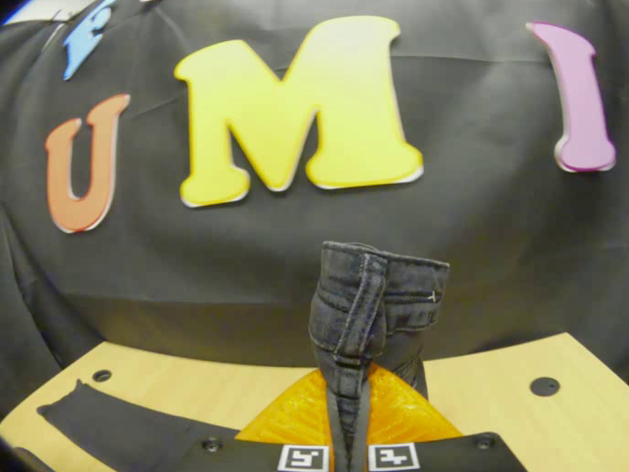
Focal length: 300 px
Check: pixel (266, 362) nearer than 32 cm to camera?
no

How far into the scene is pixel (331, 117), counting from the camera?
34.3 cm

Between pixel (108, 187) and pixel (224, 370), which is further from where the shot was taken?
pixel (224, 370)

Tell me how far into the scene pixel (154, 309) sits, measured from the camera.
46.8 cm

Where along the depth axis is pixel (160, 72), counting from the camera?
36.5 cm

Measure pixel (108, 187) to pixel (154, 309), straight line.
26.5 cm

